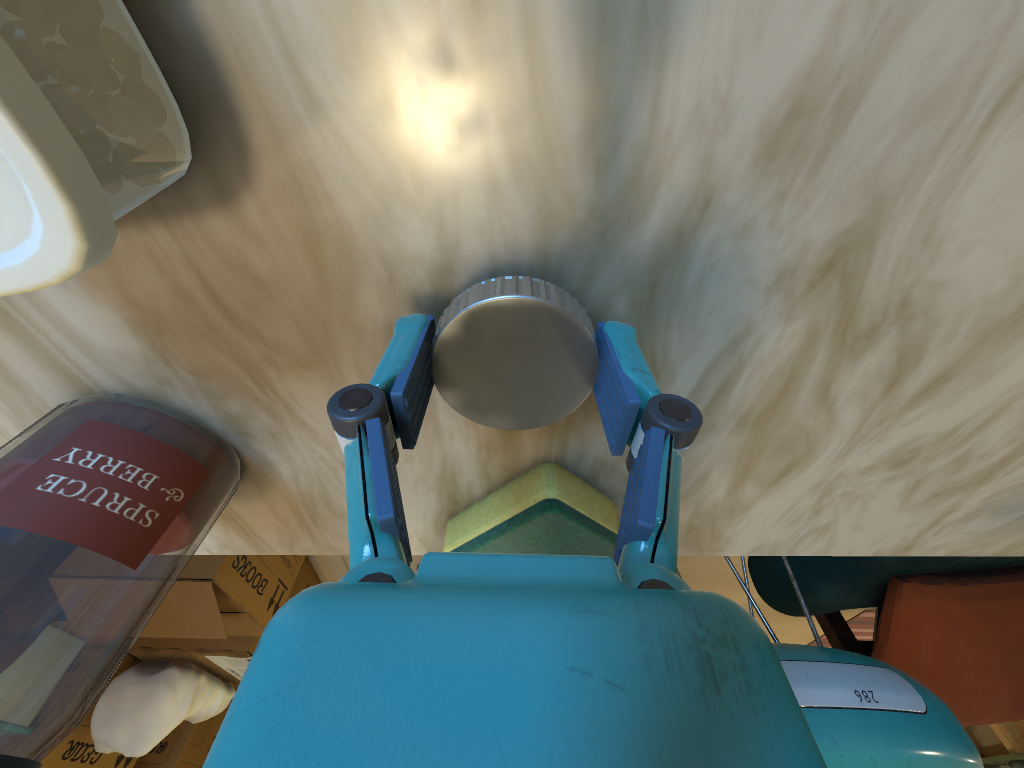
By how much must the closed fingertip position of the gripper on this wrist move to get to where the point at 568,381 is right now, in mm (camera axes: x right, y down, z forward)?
(20, 7, 1)

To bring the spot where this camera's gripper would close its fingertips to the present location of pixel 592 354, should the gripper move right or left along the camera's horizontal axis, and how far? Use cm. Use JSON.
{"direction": "right", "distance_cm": 2.7}

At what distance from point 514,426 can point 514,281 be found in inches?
2.32

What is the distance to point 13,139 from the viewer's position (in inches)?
2.58

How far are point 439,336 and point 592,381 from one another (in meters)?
0.057

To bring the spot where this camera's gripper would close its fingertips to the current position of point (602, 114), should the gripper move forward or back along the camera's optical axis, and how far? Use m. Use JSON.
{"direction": "back", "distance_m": 0.028}

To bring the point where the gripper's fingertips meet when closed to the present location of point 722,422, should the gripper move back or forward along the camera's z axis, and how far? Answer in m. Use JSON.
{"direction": "forward", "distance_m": 0.052}

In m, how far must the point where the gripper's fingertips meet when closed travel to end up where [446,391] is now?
0.028

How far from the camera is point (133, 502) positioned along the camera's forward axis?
152 millimetres

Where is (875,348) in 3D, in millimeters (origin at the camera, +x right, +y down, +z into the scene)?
(154, -15, 159)

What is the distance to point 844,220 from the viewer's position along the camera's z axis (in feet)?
0.413

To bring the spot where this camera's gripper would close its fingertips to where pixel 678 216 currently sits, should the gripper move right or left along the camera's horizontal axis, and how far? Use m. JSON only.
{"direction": "right", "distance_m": 0.055}

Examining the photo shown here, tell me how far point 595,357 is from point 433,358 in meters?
0.057

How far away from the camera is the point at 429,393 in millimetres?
134

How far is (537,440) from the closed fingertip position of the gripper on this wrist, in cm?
7.3

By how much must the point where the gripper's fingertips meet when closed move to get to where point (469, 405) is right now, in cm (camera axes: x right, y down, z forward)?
(-1.8, 1.6, 0.9)

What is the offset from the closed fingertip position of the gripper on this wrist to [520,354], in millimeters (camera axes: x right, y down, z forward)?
(2, -3, -6)

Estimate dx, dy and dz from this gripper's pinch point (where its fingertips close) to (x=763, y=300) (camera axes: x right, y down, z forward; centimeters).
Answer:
(9.6, -2.5, 0.9)

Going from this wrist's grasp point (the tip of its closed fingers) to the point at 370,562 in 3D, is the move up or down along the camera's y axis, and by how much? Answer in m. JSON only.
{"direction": "down", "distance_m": 0.040}

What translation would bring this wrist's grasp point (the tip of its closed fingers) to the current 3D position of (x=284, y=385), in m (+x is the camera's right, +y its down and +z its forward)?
(-0.107, 0.008, 0.038)
